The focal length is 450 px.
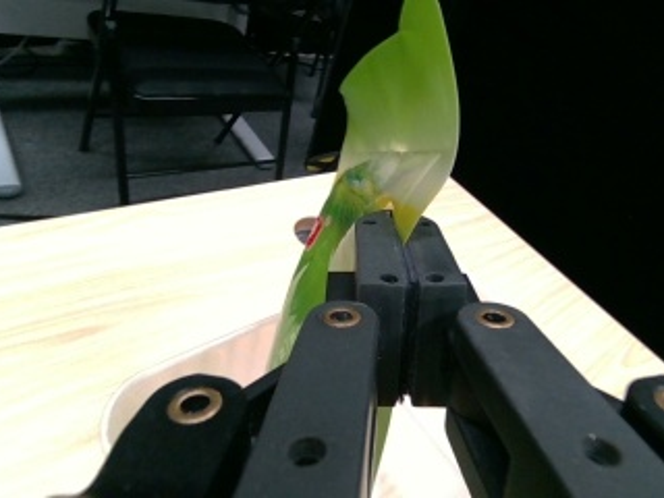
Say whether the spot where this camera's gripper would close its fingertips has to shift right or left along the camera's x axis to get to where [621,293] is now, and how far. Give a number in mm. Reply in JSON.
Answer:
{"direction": "right", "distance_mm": 575}

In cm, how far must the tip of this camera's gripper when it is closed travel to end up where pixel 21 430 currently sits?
24.9

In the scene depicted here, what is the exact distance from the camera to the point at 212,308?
34.1 centimetres

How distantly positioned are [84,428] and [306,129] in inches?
63.67

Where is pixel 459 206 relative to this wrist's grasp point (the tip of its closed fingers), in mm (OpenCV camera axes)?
(139, -59, 429)

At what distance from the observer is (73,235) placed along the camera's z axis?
0.36 metres

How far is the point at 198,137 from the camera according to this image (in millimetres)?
1558

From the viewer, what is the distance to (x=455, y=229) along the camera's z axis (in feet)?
1.65

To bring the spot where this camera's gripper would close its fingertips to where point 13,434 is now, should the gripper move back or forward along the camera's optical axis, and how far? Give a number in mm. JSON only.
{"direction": "forward", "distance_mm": 138}

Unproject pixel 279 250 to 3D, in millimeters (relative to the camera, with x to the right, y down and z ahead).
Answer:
(-46, 1, 404)

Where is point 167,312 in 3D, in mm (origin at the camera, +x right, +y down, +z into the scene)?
(-117, 45, 328)

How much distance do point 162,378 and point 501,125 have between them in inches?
41.28

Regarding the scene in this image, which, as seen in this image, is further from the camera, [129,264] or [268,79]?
[268,79]

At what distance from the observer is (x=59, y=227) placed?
1.180 feet

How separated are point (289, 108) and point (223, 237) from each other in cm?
80.1

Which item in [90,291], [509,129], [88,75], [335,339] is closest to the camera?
[335,339]

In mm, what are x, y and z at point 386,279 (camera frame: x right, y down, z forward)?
(11, 6, 87)

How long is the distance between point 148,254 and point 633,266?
0.89 m

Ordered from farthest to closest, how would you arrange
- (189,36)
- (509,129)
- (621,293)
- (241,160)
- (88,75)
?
(88,75) > (241,160) > (189,36) > (509,129) > (621,293)

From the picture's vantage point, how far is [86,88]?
160.4cm

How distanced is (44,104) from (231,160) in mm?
604

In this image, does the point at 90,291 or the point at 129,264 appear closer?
the point at 90,291

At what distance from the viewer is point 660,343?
2.721 feet

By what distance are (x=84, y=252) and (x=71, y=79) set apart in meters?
1.58

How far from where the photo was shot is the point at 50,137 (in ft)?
4.52

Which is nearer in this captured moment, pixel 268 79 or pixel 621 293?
pixel 621 293

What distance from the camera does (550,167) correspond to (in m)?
0.97
